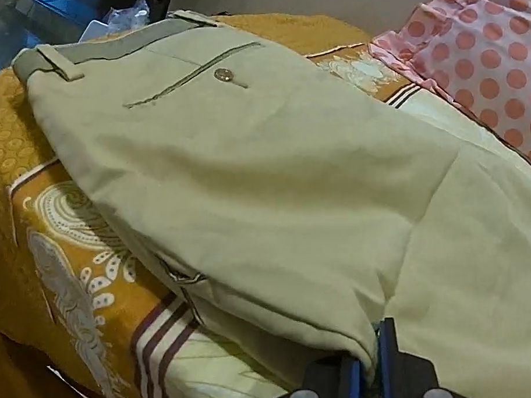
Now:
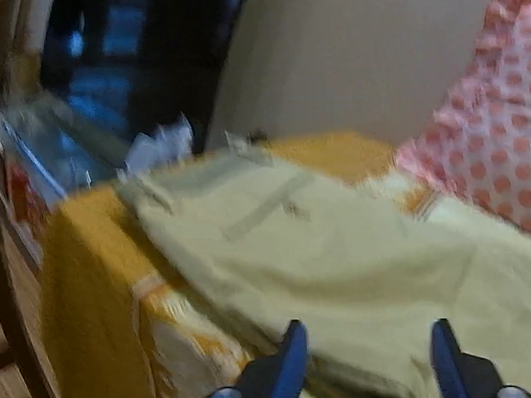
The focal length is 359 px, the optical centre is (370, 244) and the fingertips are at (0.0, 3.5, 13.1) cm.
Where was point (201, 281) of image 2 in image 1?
[78, 169]
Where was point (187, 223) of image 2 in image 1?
[83, 94]
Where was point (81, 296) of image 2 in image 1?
out of view
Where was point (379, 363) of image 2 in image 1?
[309, 295]
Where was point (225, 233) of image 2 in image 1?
[128, 104]
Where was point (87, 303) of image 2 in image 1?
out of view
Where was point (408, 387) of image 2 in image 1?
[347, 331]
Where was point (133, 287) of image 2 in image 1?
[9, 186]
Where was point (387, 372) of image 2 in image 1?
[319, 309]
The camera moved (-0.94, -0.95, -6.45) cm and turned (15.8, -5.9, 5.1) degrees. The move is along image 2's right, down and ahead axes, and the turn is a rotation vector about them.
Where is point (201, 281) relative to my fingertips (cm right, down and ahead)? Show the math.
Match in image 1: (78, 169)
Lens distortion: too large to triangulate
Depth ≈ 18.0 cm
Right of the camera ≈ -9.3 cm
Down from the camera ≈ 2.0 cm
From the fingertips = (right, down, depth) - fingertips = (-9.3, 2.0, 18.0) - (0.0, 3.5, 13.1) = (-9.3, -1.5, 4.9) cm
Between the fingers? no
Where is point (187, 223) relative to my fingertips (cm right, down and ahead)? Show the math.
Match in image 1: (83, 94)
Lens distortion: too large to triangulate
Depth ≈ 21.3 cm
Right of the camera ≈ -12.0 cm
Down from the camera ≈ -1.4 cm
From the fingertips = (right, down, depth) - fingertips = (-12.0, -1.4, 21.3) - (0.0, 3.5, 13.1) = (-12.0, -4.9, 8.2) cm
Between the fingers? no
